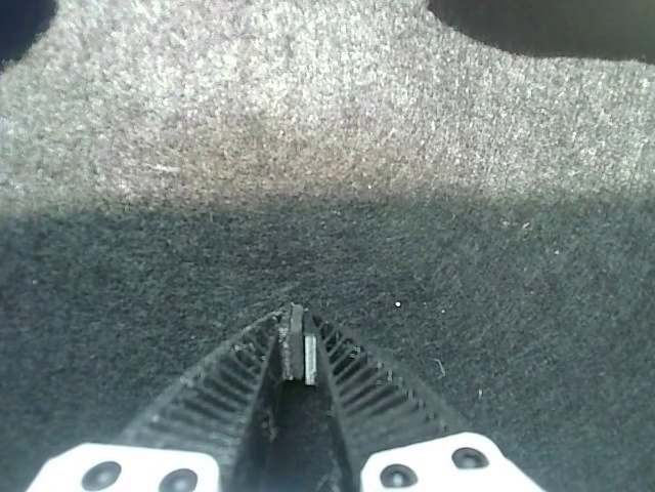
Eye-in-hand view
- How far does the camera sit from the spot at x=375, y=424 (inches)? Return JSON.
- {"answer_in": 3.4}
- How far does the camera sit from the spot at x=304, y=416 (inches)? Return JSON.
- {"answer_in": 4.8}
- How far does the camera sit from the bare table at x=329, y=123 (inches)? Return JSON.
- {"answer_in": 5.1}
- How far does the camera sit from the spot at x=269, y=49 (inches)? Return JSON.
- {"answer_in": 5.0}
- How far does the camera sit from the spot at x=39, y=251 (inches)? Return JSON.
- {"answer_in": 5.0}
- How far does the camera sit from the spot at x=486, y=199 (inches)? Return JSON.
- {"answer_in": 5.2}
